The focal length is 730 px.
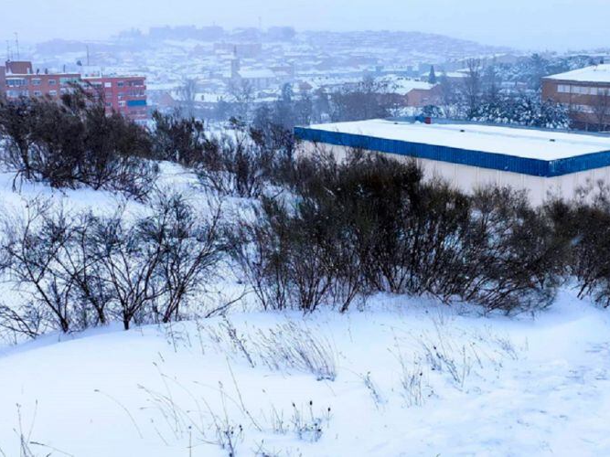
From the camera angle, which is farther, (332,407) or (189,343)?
(189,343)

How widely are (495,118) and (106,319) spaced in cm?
4196

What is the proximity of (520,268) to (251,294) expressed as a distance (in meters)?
3.14

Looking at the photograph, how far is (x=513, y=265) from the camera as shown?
839 cm

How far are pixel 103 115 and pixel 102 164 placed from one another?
1553 mm

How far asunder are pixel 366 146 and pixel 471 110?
31.1 meters

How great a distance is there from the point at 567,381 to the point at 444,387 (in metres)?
1.09

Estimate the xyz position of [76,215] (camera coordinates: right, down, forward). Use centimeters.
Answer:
(-316, -18, 1010)

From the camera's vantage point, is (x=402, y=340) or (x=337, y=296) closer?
(x=402, y=340)

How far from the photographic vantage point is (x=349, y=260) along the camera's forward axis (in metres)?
8.13

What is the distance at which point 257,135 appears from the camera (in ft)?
69.4

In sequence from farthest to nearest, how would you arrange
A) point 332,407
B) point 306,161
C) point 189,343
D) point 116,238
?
point 306,161 → point 116,238 → point 189,343 → point 332,407

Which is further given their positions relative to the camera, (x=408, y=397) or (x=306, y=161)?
(x=306, y=161)

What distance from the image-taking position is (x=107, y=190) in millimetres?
15373

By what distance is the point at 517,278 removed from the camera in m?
8.35

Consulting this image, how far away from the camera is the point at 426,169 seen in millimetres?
20109

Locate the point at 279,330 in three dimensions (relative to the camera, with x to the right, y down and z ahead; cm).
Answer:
(-24, 94, 678)

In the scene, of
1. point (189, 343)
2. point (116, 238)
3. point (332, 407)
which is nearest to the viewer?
point (332, 407)

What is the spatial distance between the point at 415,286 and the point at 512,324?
127cm

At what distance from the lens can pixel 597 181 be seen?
18.6 metres

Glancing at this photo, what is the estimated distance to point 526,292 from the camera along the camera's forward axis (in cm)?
847

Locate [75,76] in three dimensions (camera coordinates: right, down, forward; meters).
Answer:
(-21.81, -14.47, 69.40)

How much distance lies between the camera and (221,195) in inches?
625
